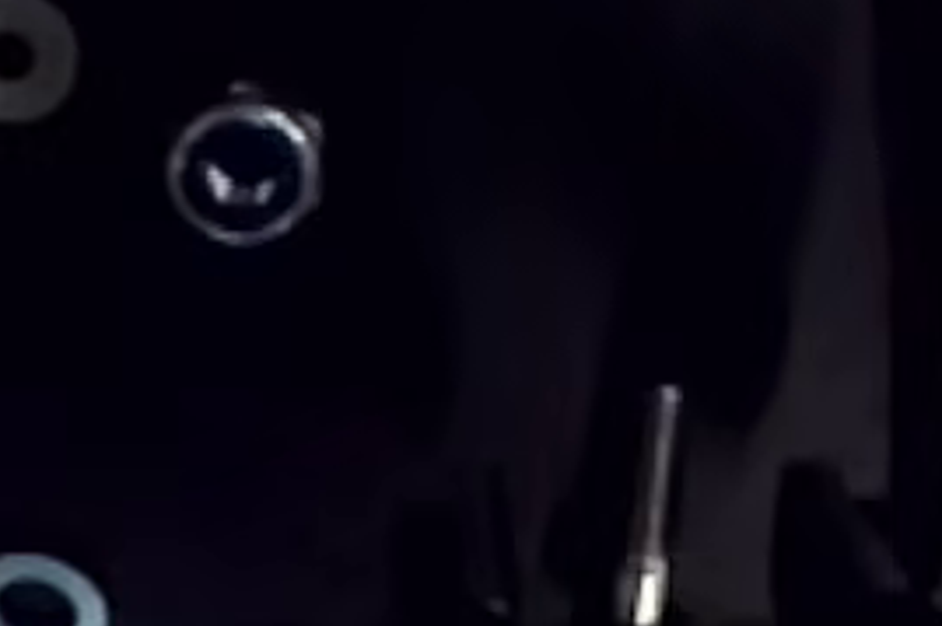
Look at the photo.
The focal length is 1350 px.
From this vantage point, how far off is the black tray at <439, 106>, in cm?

16.0 centimeters

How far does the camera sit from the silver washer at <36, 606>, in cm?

20.1 centimeters

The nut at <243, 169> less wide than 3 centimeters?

yes

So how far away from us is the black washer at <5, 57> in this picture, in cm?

15.7 centimeters

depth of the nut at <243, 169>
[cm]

15.9 centimeters

